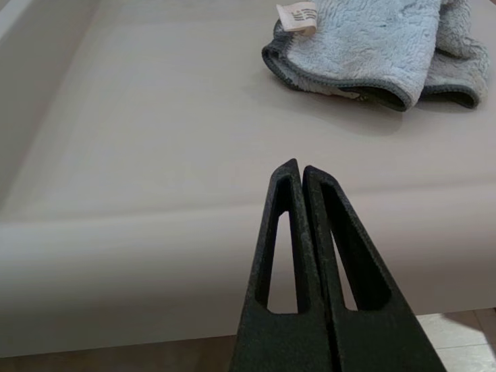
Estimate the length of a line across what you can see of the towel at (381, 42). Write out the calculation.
Physical size ≈ 14.5 cm
Opposite edges: (263, 49), (472, 37)
Size in the image = √((472 − 263)² + (49 − 37)²) = 209 px
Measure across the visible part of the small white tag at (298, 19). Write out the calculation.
Physical size ≈ 2.2 cm
Opposite edges: (281, 21), (316, 17)
Size in the image = √((316 − 281)² + (21 − 17)²) = 35 px
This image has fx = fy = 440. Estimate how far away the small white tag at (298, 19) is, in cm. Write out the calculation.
Depth = focal length × physical size ÷ size in the image = 440 × 2.2 ÷ 35 = 27.7 cm
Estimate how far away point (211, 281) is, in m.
0.204
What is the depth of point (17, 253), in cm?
20.1
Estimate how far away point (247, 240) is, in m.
0.203
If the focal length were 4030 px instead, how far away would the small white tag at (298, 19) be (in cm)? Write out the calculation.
Depth = focal length × physical size ÷ size in the image = 4030 × 2.2 ÷ 35 = 253.3 cm
